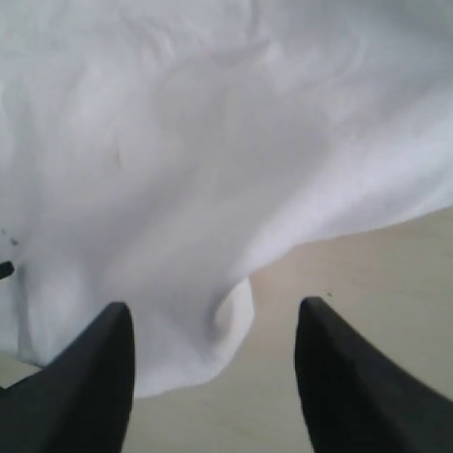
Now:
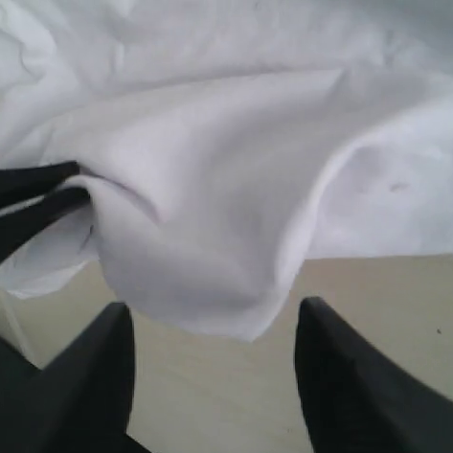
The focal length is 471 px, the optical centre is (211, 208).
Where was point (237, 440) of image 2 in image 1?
[160, 421]
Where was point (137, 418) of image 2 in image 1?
hidden
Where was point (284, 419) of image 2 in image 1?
[201, 397]
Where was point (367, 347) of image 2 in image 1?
on the gripper
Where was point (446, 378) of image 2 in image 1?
hidden
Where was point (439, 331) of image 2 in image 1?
[331, 297]
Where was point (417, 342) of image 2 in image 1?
hidden
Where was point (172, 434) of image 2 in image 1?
hidden
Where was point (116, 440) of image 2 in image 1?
on the gripper
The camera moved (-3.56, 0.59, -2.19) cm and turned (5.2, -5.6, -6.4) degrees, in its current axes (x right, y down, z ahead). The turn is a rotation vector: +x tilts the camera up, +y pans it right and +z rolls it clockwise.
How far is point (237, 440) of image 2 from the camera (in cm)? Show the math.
Same point in image 1: (160, 421)
Lens distortion: small
With the camera's turn undone = (160, 421) rotated by (-5.2, 5.6, 6.4) degrees = (178, 468)
Disparity in x = 178 - 237 = -59 px
Pixels from centre = 178 - 211 = -33 px
Depth = (focal length × move right - pixels from centre × move ahead) / disparity = (471 × (-3.56) - (-33) × (-2.19)) / (-59) = (-1676.76 - 72.27) / (-59) = -1749.03 / (-59) = 29.6 cm
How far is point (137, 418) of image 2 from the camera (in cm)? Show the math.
Same point in image 1: hidden, so can't triangulate
Estimated depth ≈ 38.1 cm
